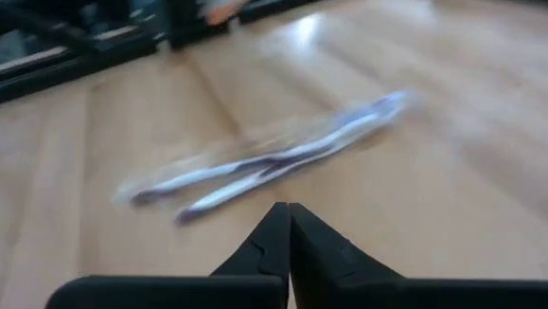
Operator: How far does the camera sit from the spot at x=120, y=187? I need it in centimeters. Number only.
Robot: 23.6
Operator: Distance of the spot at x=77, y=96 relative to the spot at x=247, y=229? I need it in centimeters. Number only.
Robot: 31.6
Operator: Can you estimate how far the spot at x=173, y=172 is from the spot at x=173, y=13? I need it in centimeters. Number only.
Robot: 28.8
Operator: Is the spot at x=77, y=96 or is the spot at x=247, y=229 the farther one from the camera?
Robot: spot at x=77, y=96
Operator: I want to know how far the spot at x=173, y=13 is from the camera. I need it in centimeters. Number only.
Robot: 42.6
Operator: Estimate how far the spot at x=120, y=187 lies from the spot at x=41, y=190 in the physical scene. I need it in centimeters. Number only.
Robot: 7.5
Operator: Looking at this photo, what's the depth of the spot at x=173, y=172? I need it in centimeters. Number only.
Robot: 23.9
